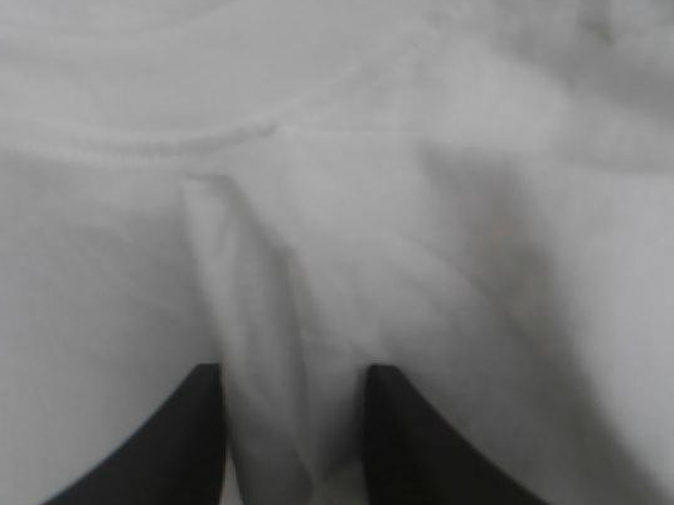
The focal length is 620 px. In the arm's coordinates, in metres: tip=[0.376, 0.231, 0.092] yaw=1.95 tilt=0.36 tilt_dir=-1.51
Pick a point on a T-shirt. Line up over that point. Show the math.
T-shirt: at (78, 289)
Going straight down, the gripper lands at: (296, 410)
Error right in the image ~ -0.050 m
Error up in the image ~ 0.019 m
Image right, in the arm's axes = (cos(yaw), sin(yaw)) = (cos(1.95), sin(1.95)) = (-0.370, 0.929)
Image up, in the arm's axes = (-sin(yaw), cos(yaw)) = (-0.929, -0.370)
Move = error right * image right + error up * image up = -0.050 * (-0.370, 0.929) + 0.019 * (-0.929, -0.370) = (0.001, -0.053) m
Goal = tip + move = (0.376, 0.231) + (0.001, -0.053) = (0.377, 0.178) m
Length of the move = sqrt(0.001**2 + (-0.053)**2) = 0.053 m
Lined up to begin with (within 0.02 m)? 0.053 >= 0.02, so no
